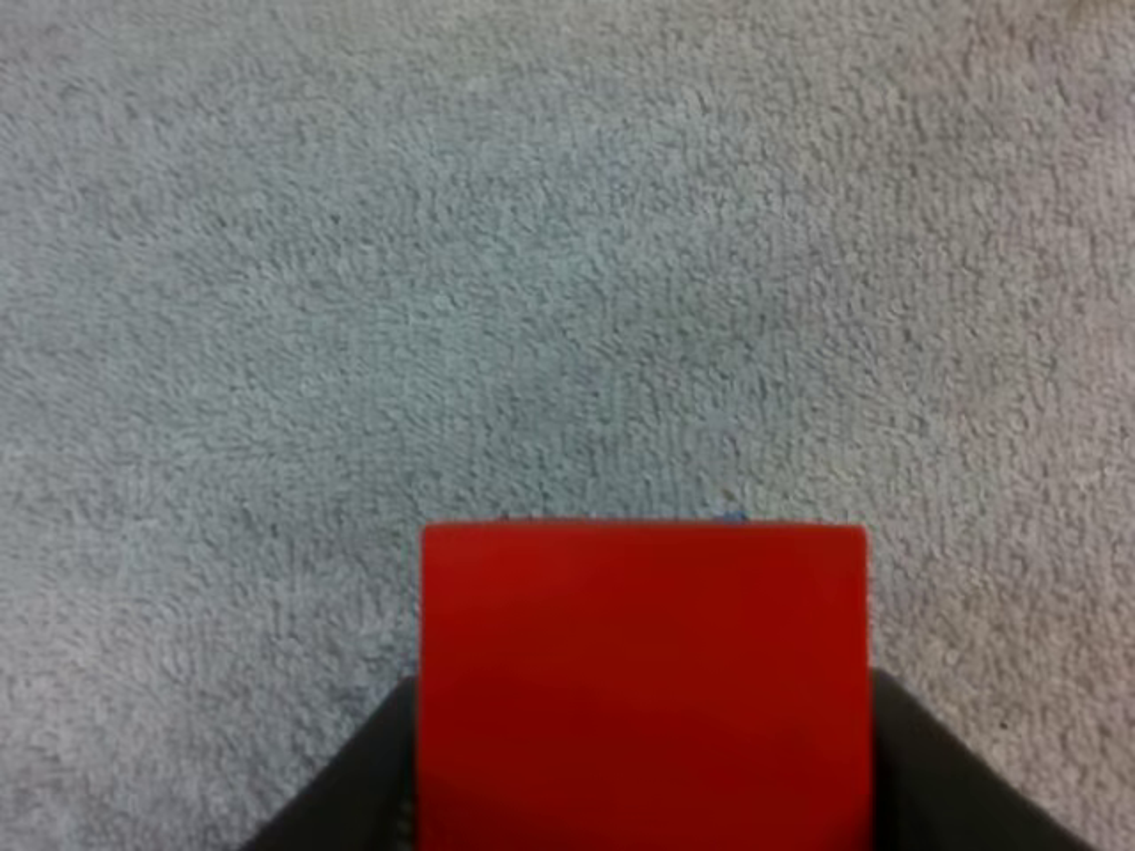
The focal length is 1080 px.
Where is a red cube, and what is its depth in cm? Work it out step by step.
Pixel: (642, 681)
Opposite edges: (419, 686), (869, 686)
Size in pixels = 869 − 419 = 450 px
Real size ≈ 3.8 cm
Distance = focal length × real size / size in pixels = 1080 × 3.8 / 450 = 9.1 cm
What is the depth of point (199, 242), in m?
0.184
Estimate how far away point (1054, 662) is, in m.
0.176
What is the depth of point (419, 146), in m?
0.187
